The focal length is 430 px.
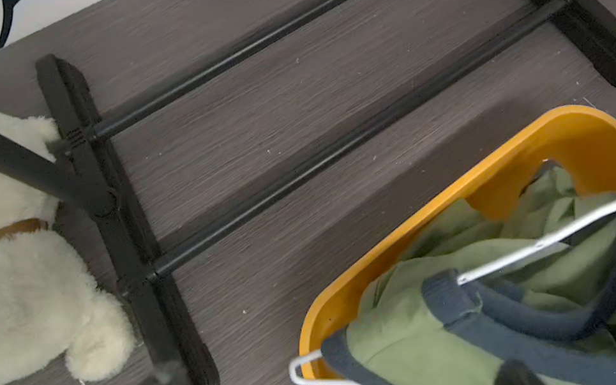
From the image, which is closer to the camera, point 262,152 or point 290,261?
point 290,261

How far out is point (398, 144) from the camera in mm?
464

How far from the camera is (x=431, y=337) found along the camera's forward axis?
20.4cm

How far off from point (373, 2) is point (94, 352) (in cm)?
46.2

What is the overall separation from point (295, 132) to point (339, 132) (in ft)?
0.162

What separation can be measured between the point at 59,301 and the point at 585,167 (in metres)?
0.506

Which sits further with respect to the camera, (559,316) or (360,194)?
(360,194)

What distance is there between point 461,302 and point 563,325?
0.289 feet

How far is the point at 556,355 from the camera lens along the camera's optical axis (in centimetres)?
20.8

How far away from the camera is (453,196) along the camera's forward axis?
379 mm

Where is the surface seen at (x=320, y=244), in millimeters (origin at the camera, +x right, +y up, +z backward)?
(15, -47, -442)

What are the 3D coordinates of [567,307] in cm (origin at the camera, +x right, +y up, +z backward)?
(15.4, -6.3, -25.3)

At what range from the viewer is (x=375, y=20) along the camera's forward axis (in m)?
0.512

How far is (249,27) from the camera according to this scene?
1.722 feet

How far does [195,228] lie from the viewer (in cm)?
45.8

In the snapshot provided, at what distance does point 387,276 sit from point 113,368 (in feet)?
0.859

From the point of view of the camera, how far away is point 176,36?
0.530 meters

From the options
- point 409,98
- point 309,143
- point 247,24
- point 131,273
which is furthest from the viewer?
point 247,24

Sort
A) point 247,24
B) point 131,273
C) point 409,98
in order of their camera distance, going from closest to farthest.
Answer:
point 131,273 → point 409,98 → point 247,24

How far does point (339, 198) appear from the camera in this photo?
1.488ft

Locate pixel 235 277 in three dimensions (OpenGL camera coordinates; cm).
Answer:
(-7.0, -7.6, -44.1)

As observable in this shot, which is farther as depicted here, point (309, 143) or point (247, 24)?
point (247, 24)

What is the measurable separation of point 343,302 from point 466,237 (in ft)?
0.387
